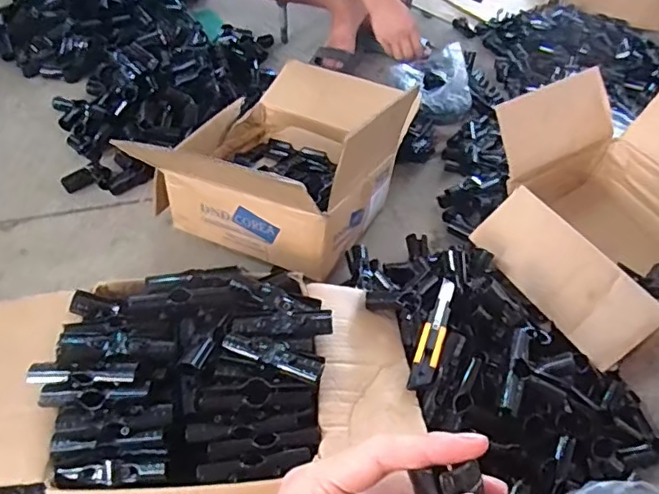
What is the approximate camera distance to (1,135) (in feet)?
3.934

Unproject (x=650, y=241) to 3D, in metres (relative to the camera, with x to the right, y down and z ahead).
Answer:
(0.621, -0.010, 1.098)

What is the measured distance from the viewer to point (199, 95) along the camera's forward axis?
1189 mm

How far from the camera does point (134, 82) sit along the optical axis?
1.233 metres

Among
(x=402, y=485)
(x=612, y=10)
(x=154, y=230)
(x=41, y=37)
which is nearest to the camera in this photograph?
(x=402, y=485)

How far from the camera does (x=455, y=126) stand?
1337 millimetres

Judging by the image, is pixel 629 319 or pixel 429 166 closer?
pixel 629 319

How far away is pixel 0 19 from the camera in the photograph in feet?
4.493

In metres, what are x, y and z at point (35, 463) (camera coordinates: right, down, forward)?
(-0.333, 0.245, 0.642)

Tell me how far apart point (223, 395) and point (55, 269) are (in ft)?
1.558

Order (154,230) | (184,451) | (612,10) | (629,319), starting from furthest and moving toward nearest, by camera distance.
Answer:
(612,10) > (154,230) > (629,319) > (184,451)

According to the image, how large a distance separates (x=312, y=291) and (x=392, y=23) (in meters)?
0.762

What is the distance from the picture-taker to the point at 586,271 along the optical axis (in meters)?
0.907

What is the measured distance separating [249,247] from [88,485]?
1.497ft

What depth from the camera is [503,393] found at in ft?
2.347

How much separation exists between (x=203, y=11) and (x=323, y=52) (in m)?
0.448

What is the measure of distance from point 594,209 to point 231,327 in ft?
2.631

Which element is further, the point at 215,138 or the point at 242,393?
the point at 215,138

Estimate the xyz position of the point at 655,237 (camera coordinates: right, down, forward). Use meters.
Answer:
(0.628, -0.019, 1.092)

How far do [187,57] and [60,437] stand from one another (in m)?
0.896

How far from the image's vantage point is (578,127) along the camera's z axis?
1.031m

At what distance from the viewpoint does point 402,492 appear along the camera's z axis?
0.912 ft

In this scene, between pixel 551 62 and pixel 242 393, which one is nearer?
pixel 242 393
